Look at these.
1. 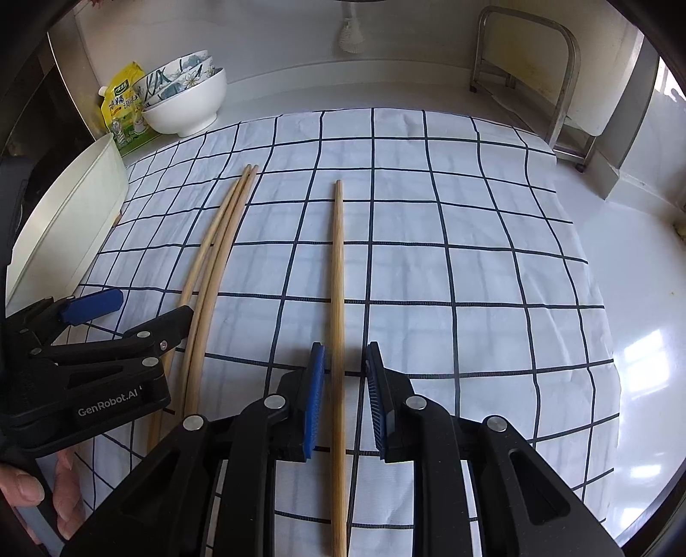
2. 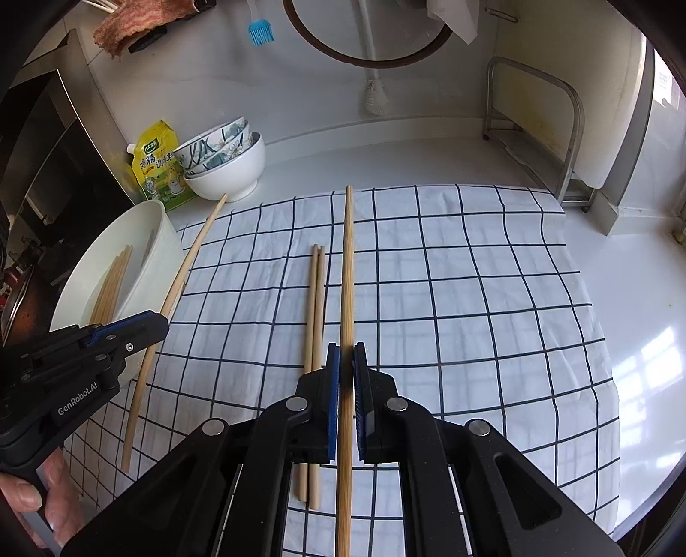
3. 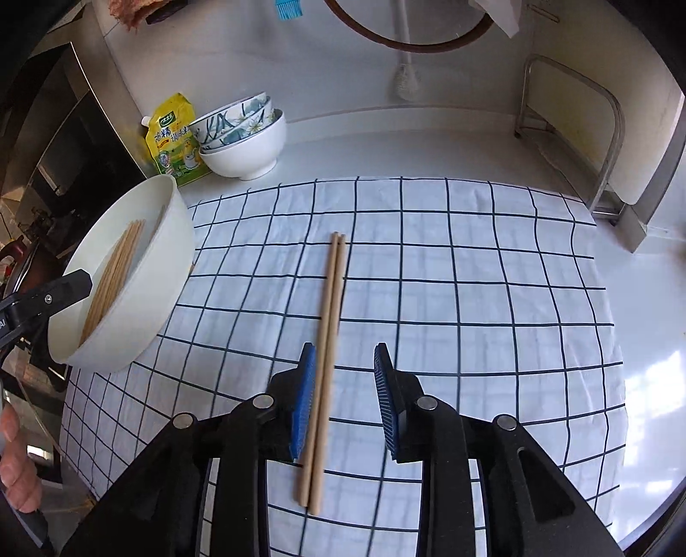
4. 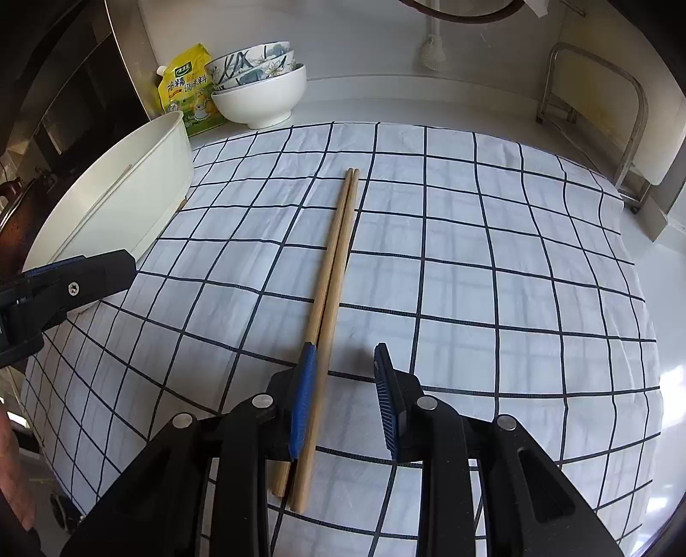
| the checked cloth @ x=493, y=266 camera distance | 15.0 centimetres. |
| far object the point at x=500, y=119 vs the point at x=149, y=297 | The point at x=500, y=119. |
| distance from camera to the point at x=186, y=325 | 15.1 centimetres. |
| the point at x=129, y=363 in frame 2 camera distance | 20.1 centimetres. |
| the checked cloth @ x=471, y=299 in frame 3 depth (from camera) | 19.7 centimetres. |
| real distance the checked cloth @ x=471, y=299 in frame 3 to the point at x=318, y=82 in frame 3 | 37.5 centimetres. |
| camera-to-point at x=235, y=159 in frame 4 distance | 25.2 centimetres. |
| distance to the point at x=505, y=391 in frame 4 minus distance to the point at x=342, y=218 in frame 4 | -7.0 centimetres. |
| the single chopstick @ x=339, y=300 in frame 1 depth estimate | 14.2 centimetres. |
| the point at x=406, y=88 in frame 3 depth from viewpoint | 29.5 centimetres. |
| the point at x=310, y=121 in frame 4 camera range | 30.0 centimetres. |
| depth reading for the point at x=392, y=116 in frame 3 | 34.6 centimetres. |
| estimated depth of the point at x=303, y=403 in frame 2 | 7.8 centimetres. |
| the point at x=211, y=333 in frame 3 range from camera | 22.4 centimetres. |
